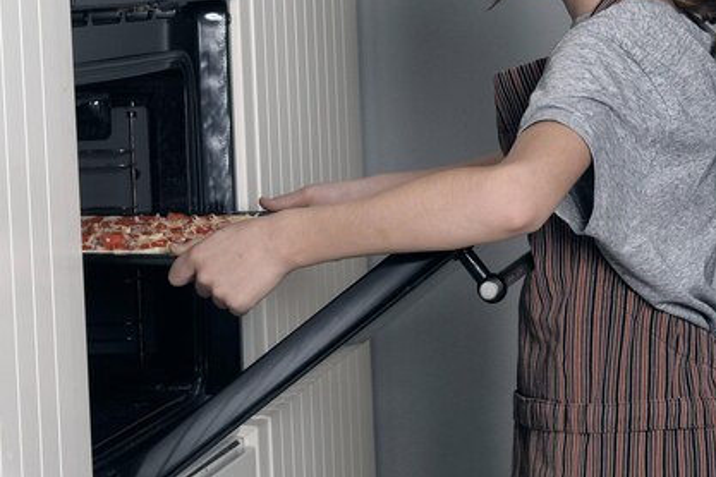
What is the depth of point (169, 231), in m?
1.629
